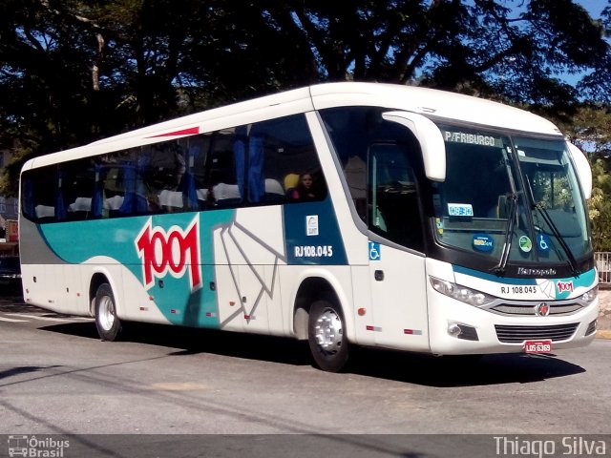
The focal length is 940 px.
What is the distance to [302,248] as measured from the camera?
39.6ft

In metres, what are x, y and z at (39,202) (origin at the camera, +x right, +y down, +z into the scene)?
(-5.35, -0.53, 18.91)

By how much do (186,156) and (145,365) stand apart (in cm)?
343

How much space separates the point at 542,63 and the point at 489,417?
18.6m

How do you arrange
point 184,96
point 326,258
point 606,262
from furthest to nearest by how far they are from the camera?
point 184,96 → point 606,262 → point 326,258

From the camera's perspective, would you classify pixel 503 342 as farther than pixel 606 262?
No

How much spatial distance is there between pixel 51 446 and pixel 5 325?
12.8 meters

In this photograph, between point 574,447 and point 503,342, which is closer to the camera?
point 574,447

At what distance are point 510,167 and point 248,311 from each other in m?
4.36

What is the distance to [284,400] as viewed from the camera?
9828 mm

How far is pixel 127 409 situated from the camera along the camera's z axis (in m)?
9.29

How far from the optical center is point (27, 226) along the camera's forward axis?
19.4m

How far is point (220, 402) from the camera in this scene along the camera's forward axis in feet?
32.0

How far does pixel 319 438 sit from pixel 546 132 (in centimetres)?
550

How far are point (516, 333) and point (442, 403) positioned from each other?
139 cm

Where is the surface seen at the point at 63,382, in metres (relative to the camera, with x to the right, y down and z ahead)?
(-2.85, 1.81, 11.07)

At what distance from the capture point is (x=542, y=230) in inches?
425

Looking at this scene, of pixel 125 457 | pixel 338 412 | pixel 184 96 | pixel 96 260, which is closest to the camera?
pixel 125 457

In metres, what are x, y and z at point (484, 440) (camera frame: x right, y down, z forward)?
(1.48, 1.74, 7.74)

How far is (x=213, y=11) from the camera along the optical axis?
82.2ft

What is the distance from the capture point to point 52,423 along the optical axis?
8.63 meters

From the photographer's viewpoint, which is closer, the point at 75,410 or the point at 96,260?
the point at 75,410

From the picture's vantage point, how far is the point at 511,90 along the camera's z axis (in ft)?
86.3
